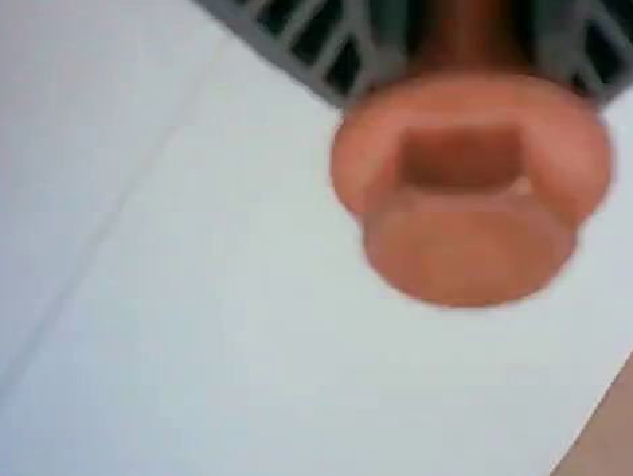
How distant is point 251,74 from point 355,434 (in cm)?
17.3

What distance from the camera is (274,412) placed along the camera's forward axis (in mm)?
257

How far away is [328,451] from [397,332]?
57 mm

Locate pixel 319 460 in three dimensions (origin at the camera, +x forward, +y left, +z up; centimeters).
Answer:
(25.1, -0.1, -9.3)

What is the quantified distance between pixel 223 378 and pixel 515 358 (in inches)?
4.90

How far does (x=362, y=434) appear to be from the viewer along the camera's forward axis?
0.252m

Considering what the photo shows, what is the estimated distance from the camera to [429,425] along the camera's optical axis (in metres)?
0.251

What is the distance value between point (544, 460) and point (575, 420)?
2.1 centimetres

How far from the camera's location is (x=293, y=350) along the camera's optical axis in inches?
10.33

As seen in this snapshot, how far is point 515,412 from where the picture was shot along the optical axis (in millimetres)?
249

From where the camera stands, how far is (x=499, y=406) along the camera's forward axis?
0.250 meters

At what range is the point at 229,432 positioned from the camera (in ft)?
0.843

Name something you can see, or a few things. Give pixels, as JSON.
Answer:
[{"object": "copper bolt", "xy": [471, 190]}]

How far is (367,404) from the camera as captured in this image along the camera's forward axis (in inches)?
10.03

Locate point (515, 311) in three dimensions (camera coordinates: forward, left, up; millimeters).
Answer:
(259, -85, -31)
